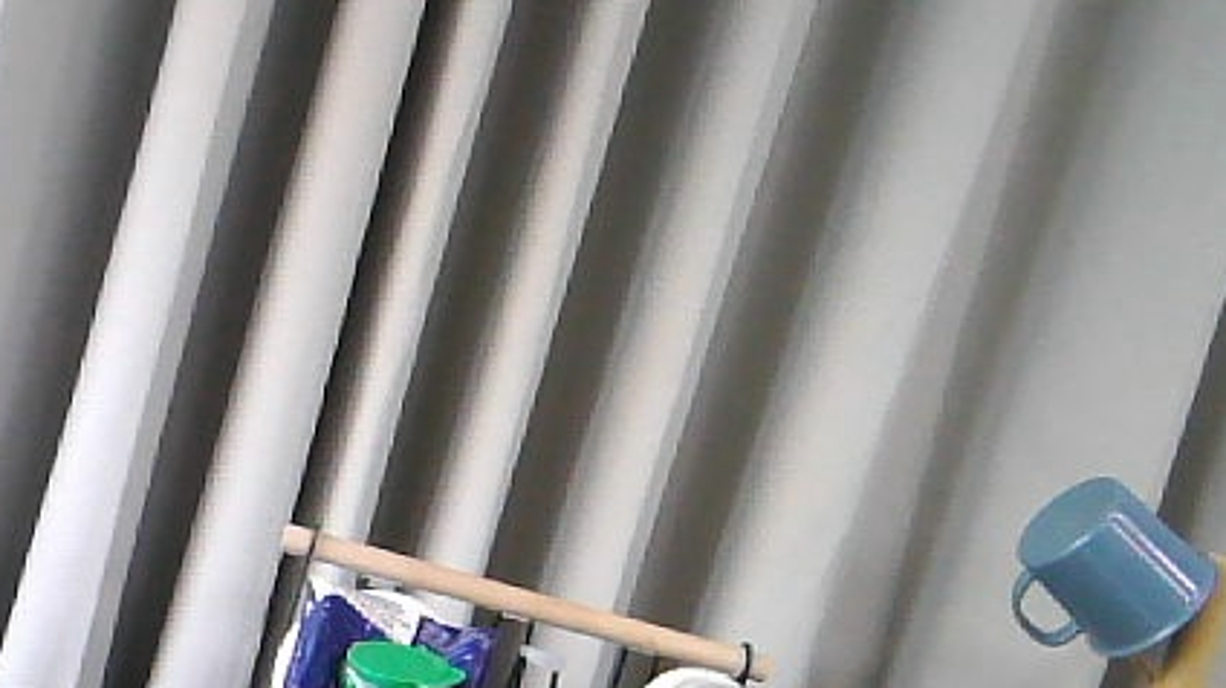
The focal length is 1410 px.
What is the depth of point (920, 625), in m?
0.876
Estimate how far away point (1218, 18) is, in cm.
84.8
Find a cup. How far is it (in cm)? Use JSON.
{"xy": [1129, 579], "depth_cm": 74.6}
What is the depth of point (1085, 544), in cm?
75.2
